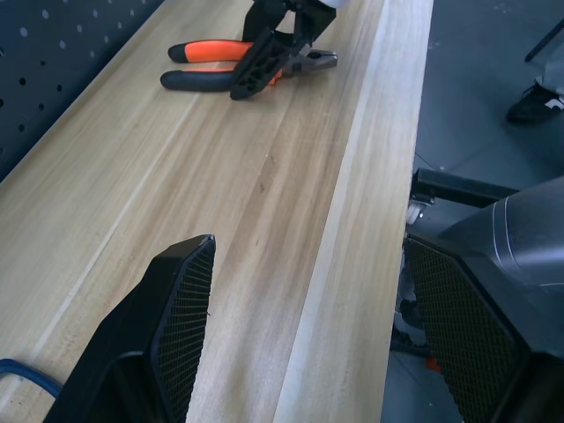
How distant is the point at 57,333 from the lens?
201 mm

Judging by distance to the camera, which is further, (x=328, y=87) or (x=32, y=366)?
(x=328, y=87)

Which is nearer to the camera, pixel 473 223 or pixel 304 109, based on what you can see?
pixel 304 109

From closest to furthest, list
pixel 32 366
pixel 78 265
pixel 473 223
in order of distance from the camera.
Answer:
pixel 32 366, pixel 78 265, pixel 473 223

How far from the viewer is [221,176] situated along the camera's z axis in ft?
0.848

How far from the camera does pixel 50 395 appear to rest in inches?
7.30

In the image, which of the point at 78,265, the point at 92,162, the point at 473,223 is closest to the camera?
the point at 78,265

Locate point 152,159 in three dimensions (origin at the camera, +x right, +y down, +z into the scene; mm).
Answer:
(-100, -42, 267)

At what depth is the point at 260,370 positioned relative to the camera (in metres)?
0.192

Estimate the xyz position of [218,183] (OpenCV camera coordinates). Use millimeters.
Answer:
(-47, -22, 255)

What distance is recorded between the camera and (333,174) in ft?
0.852

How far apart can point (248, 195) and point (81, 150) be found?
0.140 m

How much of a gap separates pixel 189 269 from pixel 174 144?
0.214m

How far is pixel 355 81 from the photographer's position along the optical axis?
31.6 cm

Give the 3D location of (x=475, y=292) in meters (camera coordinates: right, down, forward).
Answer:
(0.039, 0.016, 0.069)

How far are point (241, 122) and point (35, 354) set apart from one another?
0.688 ft

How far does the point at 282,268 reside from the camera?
0.727ft

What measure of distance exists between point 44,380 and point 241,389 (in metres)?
0.105

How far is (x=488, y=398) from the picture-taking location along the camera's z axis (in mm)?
64

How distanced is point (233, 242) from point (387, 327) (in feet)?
0.356

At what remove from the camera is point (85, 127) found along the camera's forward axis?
0.283 meters

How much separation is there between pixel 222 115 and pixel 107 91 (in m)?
0.110
